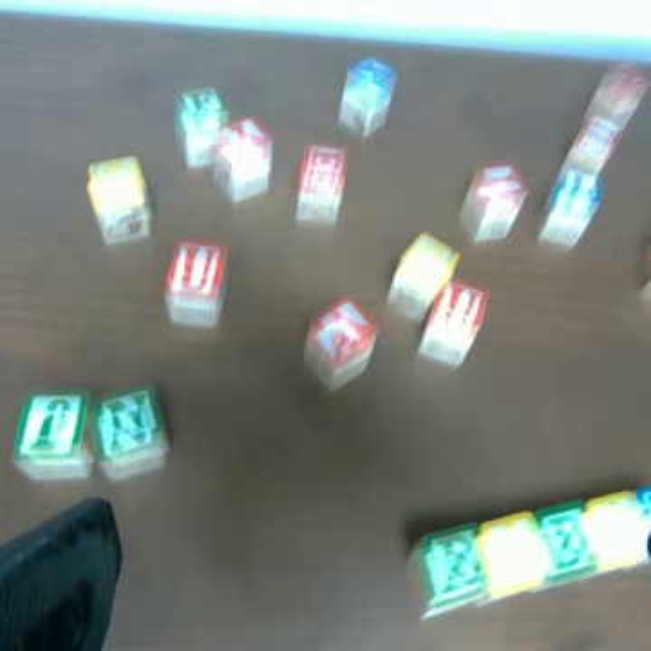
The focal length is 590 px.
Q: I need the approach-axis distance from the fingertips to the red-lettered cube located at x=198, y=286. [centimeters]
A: 25.2 centimeters
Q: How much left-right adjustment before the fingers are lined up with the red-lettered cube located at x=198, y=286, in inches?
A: 4.2 inches left
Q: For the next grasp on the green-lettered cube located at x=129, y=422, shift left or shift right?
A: left
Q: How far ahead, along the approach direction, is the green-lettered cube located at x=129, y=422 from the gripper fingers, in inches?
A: 7.0 inches
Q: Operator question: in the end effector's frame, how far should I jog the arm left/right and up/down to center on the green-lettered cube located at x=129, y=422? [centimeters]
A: 12.8 centimeters left, 10.4 centimeters down
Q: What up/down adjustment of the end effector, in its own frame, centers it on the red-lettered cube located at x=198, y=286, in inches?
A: 2.4 inches down
